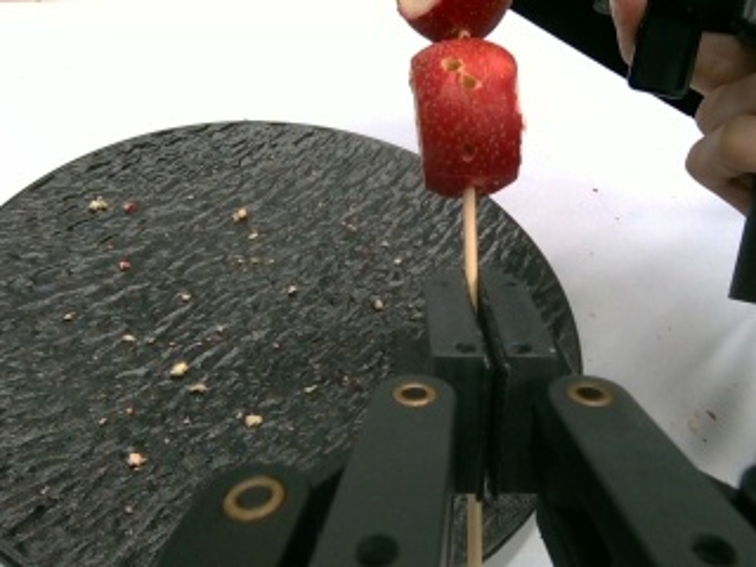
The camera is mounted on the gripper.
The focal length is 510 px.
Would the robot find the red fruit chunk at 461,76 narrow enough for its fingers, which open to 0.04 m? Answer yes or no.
Yes
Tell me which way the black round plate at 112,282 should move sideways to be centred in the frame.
right
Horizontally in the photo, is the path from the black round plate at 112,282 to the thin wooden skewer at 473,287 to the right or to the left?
right
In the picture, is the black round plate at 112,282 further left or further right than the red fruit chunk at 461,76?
left
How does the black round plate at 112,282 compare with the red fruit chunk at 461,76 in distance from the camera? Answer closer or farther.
farther
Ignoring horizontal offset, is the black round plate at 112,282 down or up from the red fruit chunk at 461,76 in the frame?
down
